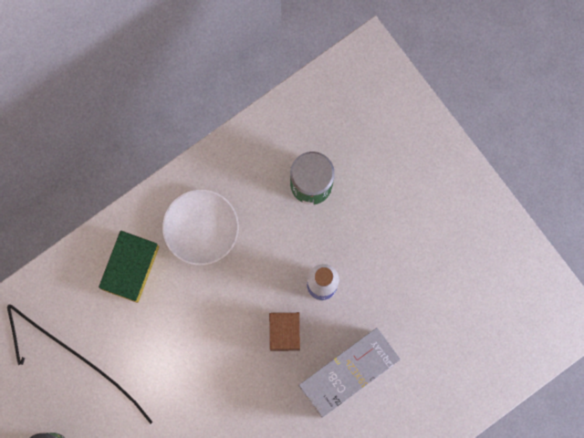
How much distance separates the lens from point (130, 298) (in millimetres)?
2277

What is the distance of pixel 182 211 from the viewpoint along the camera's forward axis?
2.329 meters

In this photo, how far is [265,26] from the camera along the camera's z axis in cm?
325.6

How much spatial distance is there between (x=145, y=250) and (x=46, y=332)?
0.727 feet

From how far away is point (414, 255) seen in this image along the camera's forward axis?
2.327 m

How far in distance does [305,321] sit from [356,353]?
0.455 ft

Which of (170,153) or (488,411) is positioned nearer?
(488,411)

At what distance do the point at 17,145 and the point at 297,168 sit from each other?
81.8 centimetres

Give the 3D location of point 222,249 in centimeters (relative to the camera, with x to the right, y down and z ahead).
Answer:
(-12.0, 5.2, 231.5)

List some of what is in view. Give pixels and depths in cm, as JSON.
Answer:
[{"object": "block", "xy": [285, 331], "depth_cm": 223.7}, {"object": "sponge", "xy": [129, 266], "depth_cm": 228.4}]

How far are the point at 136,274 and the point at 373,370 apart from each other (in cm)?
43.3

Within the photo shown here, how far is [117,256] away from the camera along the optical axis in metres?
2.287

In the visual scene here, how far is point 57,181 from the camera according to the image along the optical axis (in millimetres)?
3257

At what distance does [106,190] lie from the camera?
3259 millimetres

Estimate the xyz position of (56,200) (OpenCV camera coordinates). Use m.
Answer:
(-0.569, -0.045, 3.255)

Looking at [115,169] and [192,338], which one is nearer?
[192,338]

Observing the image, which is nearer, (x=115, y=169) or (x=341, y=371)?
(x=341, y=371)

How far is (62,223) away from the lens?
3247 millimetres
